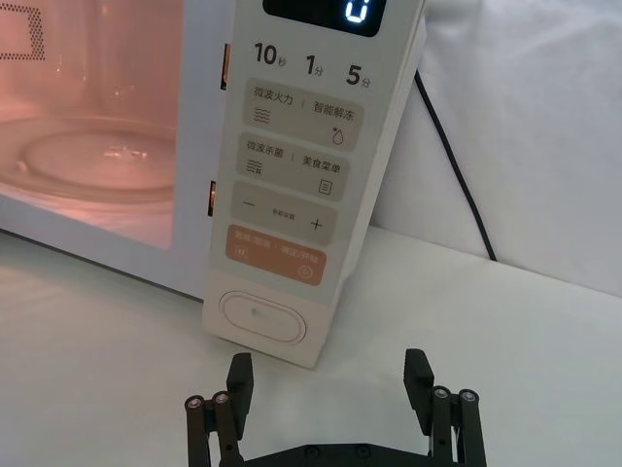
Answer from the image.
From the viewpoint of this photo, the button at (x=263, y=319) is 24.1 cm away.
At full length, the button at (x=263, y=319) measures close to 5.8 cm.
